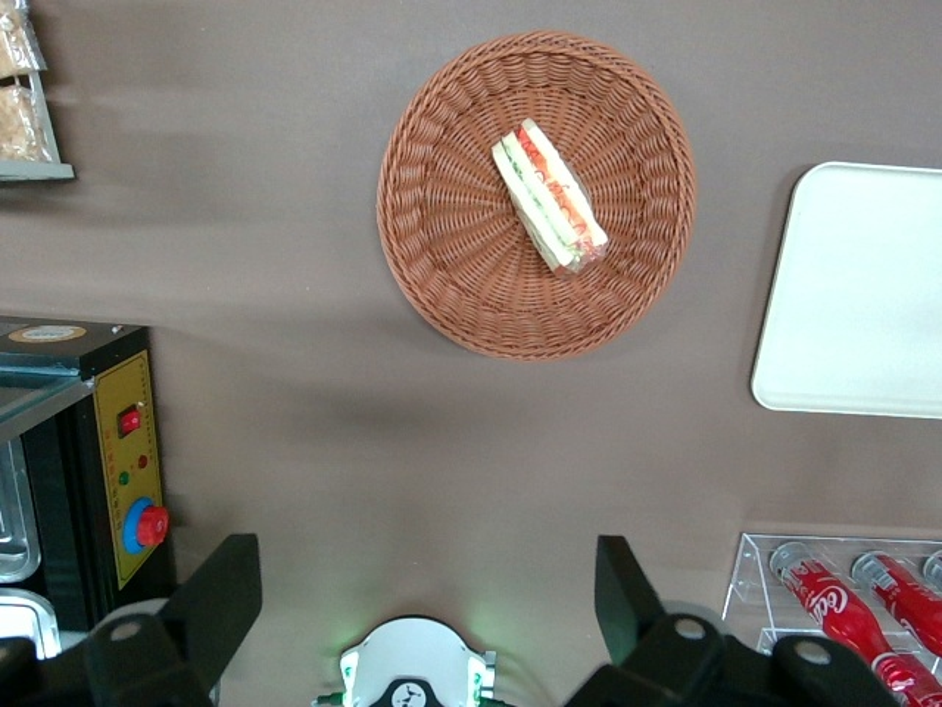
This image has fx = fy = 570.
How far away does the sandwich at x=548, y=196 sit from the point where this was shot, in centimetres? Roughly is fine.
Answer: 48
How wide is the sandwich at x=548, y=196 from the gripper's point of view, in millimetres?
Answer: 54
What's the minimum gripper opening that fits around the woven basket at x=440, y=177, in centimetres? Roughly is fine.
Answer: 29
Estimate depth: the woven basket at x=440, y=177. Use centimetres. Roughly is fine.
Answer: 56
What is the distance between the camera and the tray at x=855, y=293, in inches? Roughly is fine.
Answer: 24
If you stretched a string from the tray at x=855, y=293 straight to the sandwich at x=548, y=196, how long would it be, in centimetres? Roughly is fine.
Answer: 38
